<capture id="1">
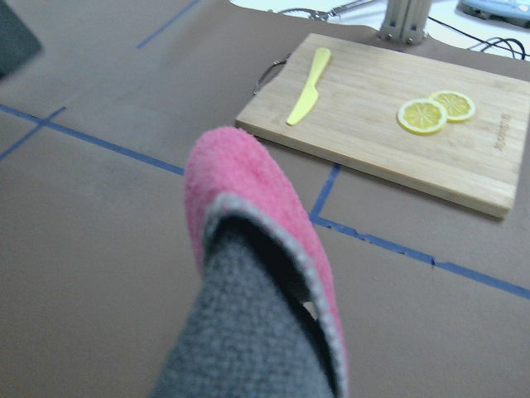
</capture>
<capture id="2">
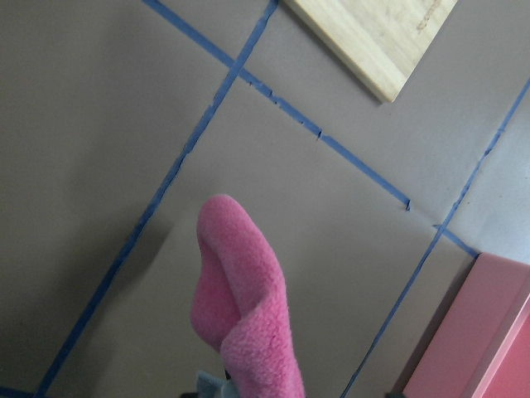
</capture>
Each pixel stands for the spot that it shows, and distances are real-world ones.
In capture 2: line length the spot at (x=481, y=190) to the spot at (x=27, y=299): 61.8 centimeters
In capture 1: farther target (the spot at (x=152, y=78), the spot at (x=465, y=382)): the spot at (x=152, y=78)
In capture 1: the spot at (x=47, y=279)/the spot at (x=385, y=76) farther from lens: the spot at (x=385, y=76)
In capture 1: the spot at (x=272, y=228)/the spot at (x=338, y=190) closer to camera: the spot at (x=272, y=228)
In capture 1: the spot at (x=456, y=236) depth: 38.5 centimeters
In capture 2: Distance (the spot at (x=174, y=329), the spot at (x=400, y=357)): 37.3 centimeters
